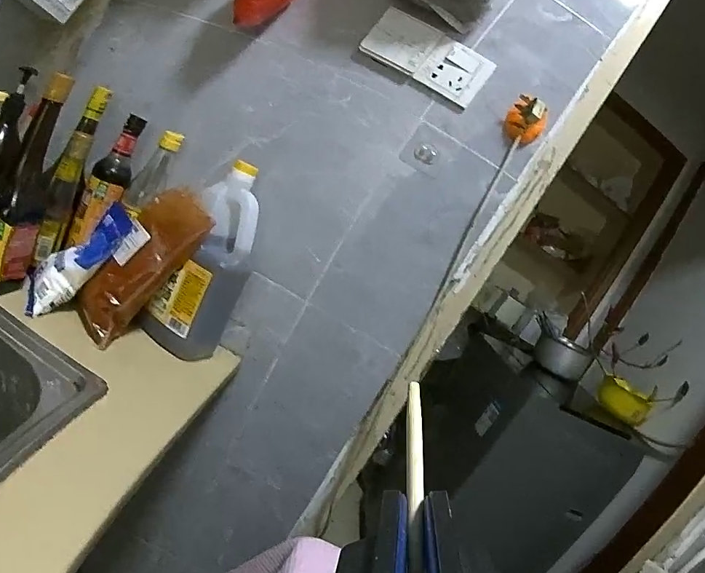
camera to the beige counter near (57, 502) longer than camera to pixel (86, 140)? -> No
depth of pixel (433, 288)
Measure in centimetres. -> 62.4 centimetres
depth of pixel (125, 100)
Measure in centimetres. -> 60.3 centimetres
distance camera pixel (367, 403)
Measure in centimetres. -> 65.6 centimetres
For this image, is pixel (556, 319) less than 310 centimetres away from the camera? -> Yes
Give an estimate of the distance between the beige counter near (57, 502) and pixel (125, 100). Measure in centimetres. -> 58.5 centimetres
